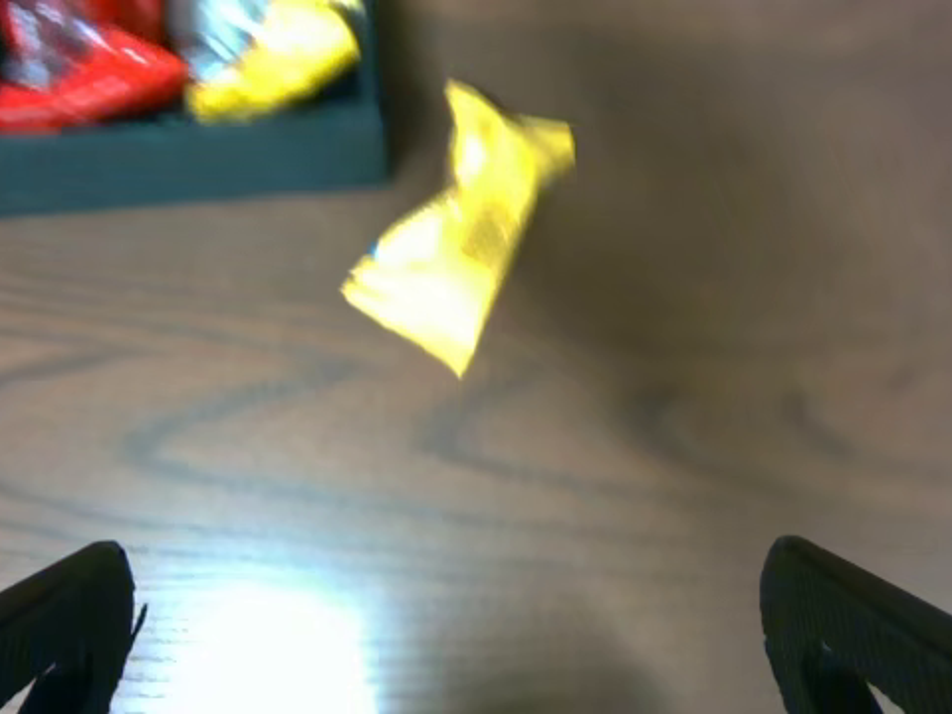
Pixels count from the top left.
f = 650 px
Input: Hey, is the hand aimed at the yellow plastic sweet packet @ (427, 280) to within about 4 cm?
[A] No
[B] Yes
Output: B
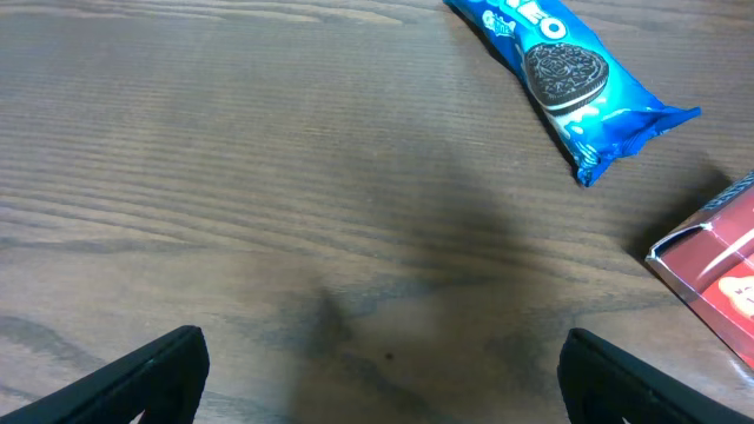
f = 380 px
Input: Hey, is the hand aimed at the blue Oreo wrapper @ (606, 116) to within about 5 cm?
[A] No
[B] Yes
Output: A
